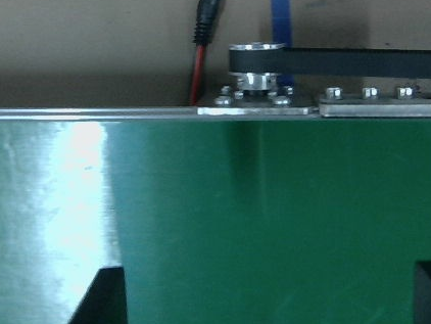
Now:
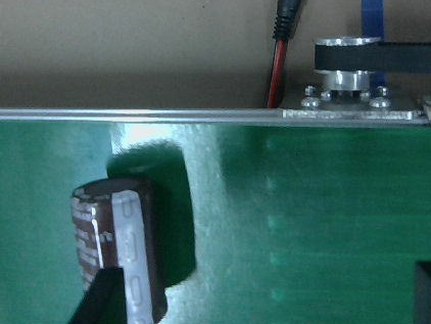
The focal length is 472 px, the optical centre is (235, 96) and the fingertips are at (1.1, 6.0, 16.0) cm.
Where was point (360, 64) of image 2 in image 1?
[268, 67]
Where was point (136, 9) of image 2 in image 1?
[63, 13]
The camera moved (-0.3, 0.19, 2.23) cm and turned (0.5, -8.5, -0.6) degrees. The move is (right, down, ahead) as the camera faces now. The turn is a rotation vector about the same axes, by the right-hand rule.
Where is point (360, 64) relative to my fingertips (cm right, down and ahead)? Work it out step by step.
Same point in image 1: (268, 67)
Lens distortion: small
With the camera's turn undone = (268, 67) rotated by (-0.5, 8.5, 0.6) degrees = (340, 71)
Disparity in x = 340 - 360 = -20 px
Pixels from centre = 340 - 235 = 105 px
Depth = (focal length * move right - pixels from centre * move ahead) / disparity = (472 * (-0.3) - 105 * 2.23) / (-20) = (-141.6 - 234.15) / (-20) = -375.75 / (-20) = 18.8 cm
Right of the camera = (x - centre x) * depth / focal length = (360 - 235) * 18.8 / 472 = 5.0 cm
Down from the camera = (y - centre y) * depth / focal length = (64 - 96) * 18.8 / 472 = -1.3 cm
From the fingertips = (right, down, depth) - fingertips = (5.0, -1.3, 18.8) - (1.1, 6.0, 16.0) = (3.9, -7.3, 2.8) cm
Between the fingers? no
